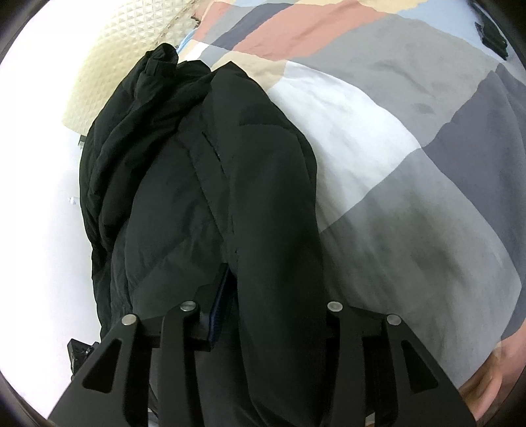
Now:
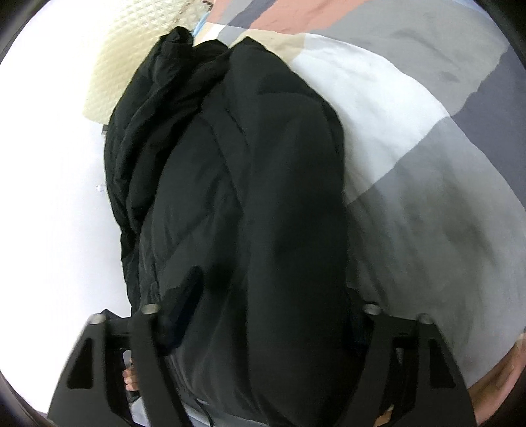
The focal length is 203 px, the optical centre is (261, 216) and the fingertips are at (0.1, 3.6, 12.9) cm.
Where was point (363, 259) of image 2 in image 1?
[334, 286]
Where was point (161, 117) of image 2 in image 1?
[139, 135]
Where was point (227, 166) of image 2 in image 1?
[204, 191]
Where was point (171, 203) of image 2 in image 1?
[146, 223]
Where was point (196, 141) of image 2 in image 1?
[172, 163]
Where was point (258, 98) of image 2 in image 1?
[239, 128]
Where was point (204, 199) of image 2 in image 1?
[180, 223]
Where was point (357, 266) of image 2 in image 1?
[328, 292]
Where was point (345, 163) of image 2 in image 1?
[317, 194]
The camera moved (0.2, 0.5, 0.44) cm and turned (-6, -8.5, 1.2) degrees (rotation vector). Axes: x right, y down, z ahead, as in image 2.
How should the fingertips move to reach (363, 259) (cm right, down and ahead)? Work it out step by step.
Match in image 1: (334, 286)
Lens distortion: too large to triangulate
Estimated depth ≈ 11.3 cm
Right of the camera ≈ 6.4 cm
Down from the camera ≈ 2.7 cm
Offset = (right, down, depth) - fingertips = (6.4, 2.7, 11.3) - (0.1, 3.6, 12.9) = (6.3, -0.9, -1.6) cm
Is that point where the fingertips would close? no
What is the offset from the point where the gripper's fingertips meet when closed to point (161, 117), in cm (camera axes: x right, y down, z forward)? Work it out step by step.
Match in image 1: (139, 135)
Lens distortion: too large to triangulate
Estimated depth ≈ 24.1 cm
Right of the camera ≈ -14.3 cm
Down from the camera ≈ -14.3 cm
Offset = (right, down, depth) - fingertips = (-14.3, -14.3, 24.1) - (0.1, 3.6, 12.9) = (-14.4, -17.9, 11.2) cm
Is that point where the fingertips would close? no
